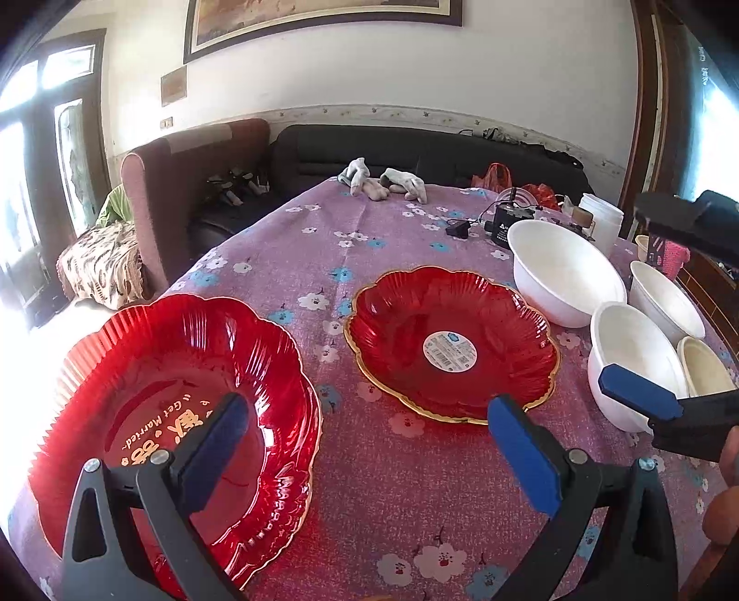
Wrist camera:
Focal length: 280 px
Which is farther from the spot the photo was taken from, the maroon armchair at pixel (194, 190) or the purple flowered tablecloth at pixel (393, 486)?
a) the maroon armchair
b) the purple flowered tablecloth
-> a) the maroon armchair
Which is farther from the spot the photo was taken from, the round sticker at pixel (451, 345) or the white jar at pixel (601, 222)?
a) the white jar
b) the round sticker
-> a) the white jar
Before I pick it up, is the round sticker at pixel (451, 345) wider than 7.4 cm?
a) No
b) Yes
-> a) No
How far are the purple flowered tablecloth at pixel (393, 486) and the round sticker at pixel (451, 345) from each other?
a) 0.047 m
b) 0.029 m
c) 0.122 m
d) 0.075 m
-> c) 0.122 m
